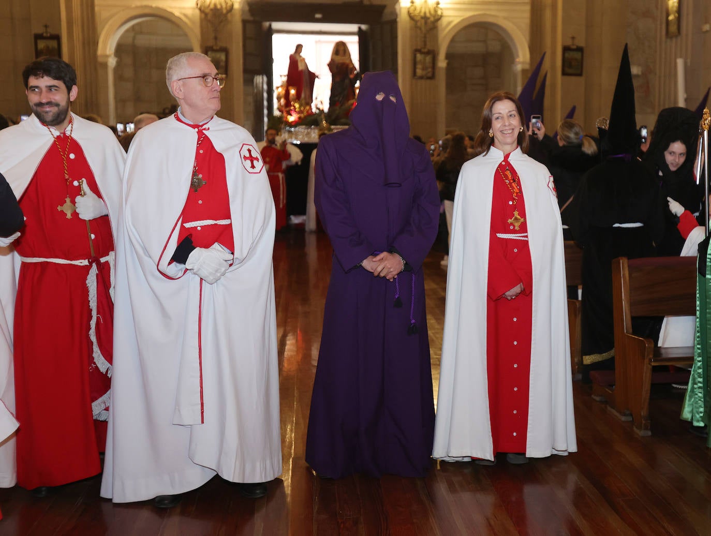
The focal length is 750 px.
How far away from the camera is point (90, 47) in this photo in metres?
15.6

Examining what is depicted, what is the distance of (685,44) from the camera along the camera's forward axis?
1123 centimetres

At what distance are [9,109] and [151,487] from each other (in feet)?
39.9

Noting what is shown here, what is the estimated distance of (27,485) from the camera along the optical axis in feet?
12.1

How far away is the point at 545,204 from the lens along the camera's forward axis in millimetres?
3973

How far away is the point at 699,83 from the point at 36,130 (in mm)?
9909

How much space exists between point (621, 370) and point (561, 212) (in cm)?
220

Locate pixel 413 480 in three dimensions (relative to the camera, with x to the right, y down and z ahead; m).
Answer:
(0.29, 1.08, 3.82)

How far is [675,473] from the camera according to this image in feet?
12.8

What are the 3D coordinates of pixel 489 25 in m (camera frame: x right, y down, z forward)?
(3.55, -6.44, 20.02)

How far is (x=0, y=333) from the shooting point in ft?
10.4

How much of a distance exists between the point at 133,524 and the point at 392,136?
218cm

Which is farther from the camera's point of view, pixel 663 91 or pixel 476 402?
pixel 663 91

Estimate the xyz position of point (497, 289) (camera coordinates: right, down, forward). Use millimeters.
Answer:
(737, 114, 3916)

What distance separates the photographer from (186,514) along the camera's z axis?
348 cm

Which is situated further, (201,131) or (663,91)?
(663,91)

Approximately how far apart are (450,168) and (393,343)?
5.99 meters

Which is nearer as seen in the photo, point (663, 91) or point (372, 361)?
point (372, 361)

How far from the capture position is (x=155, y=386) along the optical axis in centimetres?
351

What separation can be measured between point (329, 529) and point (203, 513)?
612mm

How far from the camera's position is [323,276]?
9758mm
